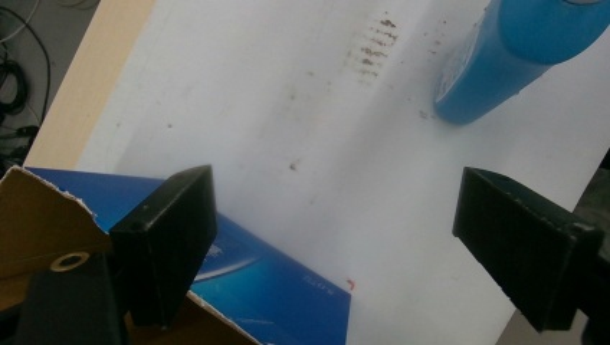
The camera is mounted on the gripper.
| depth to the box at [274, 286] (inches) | 9.7 |
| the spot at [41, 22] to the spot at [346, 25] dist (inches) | 56.6 |
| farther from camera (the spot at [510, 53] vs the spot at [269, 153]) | spot at [269, 153] |
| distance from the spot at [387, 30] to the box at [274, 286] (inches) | 10.8 |
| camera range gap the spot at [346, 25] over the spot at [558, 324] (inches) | 10.5 |
